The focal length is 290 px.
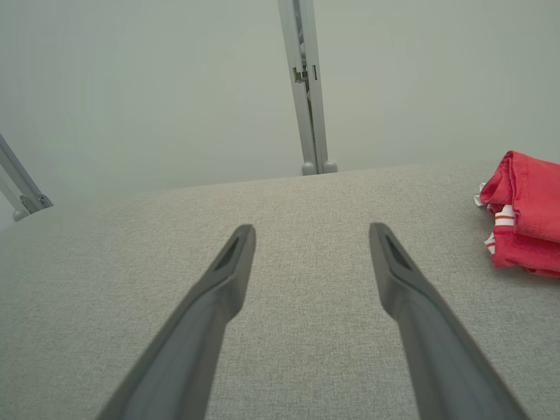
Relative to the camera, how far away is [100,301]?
0.341 m

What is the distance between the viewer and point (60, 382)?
27.2 cm

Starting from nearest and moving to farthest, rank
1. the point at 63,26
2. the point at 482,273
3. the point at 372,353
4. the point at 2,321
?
the point at 372,353 < the point at 482,273 < the point at 2,321 < the point at 63,26

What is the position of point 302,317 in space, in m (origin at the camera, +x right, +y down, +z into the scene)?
(0.022, 0.101, 0.269)

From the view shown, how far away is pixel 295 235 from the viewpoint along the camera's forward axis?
36.5 cm

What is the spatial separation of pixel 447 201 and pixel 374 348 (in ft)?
0.780

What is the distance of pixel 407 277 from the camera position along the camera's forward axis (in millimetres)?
80

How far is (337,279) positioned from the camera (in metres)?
0.296

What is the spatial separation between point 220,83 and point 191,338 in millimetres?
813

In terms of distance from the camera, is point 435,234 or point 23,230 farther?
point 23,230

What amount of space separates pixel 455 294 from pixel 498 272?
0.178ft

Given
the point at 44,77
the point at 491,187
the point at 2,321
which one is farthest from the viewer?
the point at 44,77

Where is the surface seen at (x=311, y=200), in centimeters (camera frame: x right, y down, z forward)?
(4.8, -1.3, 43.0)

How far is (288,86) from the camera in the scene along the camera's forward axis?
755 millimetres

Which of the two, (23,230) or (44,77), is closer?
(23,230)

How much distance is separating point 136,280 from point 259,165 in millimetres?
595

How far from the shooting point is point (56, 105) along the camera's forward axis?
88.8 cm

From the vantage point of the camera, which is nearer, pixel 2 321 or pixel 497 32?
pixel 2 321

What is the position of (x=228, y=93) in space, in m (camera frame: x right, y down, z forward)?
(-0.137, -0.317, 0.791)

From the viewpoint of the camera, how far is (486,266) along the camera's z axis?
10.73 inches

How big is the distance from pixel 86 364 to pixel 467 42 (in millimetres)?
878

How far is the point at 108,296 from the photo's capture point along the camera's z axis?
34.4 centimetres

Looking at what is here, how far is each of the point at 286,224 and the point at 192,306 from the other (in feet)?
1.035
